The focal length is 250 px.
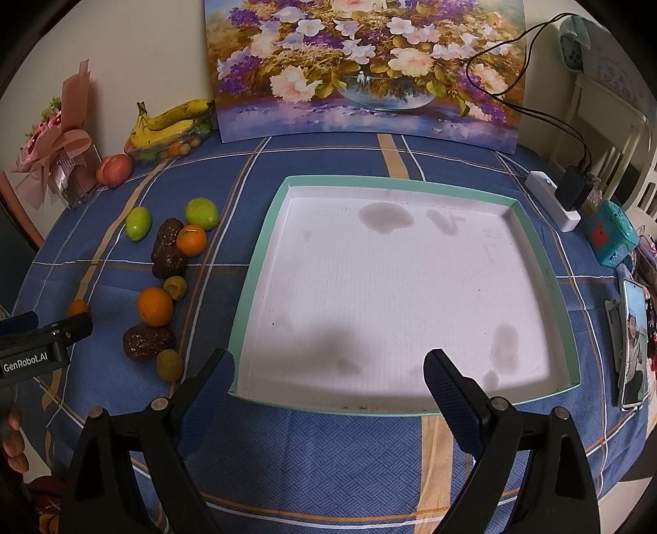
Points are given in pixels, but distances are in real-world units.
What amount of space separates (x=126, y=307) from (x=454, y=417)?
0.308 metres

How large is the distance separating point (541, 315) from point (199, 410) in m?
0.287

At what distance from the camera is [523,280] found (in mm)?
209

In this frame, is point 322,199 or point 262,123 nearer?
point 322,199

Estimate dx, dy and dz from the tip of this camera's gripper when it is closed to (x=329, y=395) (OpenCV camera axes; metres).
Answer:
(0.001, 0.045, 0.041)

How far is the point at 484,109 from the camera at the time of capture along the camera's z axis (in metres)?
0.313

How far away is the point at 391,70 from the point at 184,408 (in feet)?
1.572

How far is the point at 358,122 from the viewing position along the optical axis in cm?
37.3

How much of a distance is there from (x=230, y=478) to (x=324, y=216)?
0.857 feet

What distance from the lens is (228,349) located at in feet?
0.531

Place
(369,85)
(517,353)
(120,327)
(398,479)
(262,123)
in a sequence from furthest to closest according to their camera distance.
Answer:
1. (262,123)
2. (369,85)
3. (120,327)
4. (517,353)
5. (398,479)

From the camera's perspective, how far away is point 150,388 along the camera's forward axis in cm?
17.1

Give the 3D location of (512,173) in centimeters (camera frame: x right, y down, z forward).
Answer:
(32.7, -19.2, 32.6)

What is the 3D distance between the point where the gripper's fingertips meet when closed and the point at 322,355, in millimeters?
60

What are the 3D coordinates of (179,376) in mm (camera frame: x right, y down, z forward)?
(-122, 78, 172)

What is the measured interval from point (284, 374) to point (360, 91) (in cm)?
42.6

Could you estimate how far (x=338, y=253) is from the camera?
23.8cm

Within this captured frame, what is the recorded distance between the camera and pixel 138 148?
1.175 feet

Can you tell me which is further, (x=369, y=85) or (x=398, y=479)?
(x=369, y=85)

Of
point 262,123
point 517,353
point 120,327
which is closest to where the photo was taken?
point 517,353

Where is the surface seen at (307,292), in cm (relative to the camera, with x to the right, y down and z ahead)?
(-1.7, 0.8, 21.6)

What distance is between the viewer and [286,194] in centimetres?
26.8

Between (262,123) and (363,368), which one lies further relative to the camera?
(262,123)

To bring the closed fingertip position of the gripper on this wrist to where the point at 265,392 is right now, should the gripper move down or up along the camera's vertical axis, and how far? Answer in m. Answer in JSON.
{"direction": "down", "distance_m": 0.046}

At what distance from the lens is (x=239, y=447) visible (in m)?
0.149

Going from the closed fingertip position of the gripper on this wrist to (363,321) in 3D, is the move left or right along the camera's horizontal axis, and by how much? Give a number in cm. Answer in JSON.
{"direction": "right", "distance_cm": 2.8}

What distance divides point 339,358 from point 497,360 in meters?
0.135
